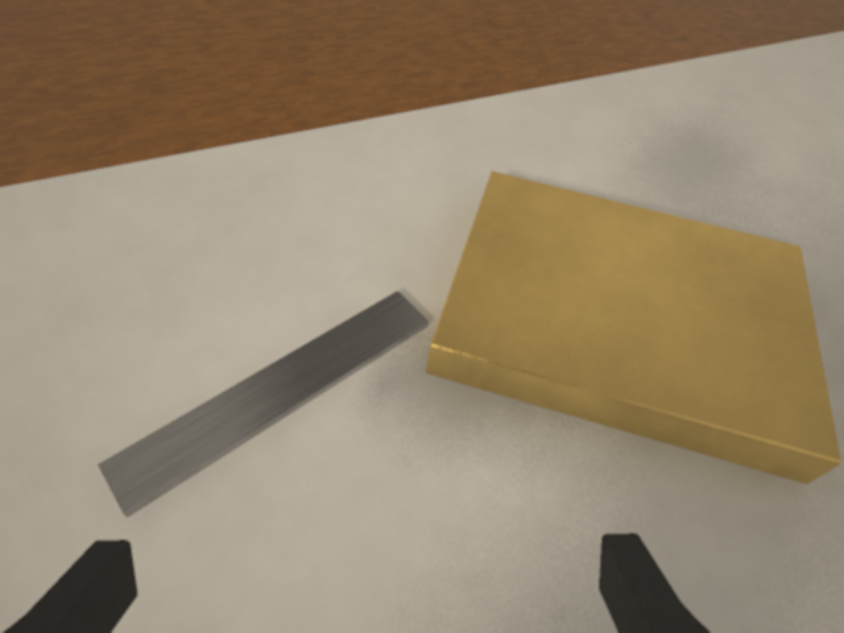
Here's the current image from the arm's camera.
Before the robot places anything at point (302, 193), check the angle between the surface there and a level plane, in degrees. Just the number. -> 0
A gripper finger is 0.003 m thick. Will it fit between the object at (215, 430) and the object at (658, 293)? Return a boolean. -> True
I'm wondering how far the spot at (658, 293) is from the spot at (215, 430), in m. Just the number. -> 0.195
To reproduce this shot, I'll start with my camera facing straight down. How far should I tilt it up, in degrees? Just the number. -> 38
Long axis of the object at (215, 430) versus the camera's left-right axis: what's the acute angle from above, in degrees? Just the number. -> 40
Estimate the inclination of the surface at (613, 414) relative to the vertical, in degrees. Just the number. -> 0
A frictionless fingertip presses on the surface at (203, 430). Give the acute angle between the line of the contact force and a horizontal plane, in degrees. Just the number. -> 90
